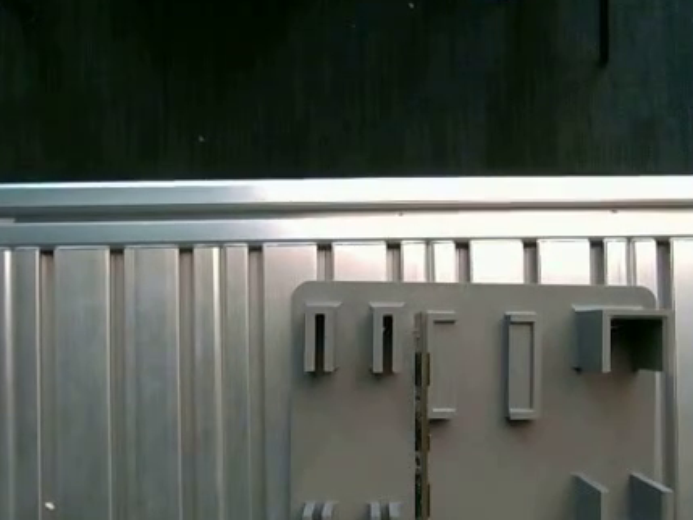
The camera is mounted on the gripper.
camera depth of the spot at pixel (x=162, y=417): 36.2 centimeters
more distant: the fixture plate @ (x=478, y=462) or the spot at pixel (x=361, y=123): the spot at pixel (x=361, y=123)
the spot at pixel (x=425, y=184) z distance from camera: 37.2 centimeters
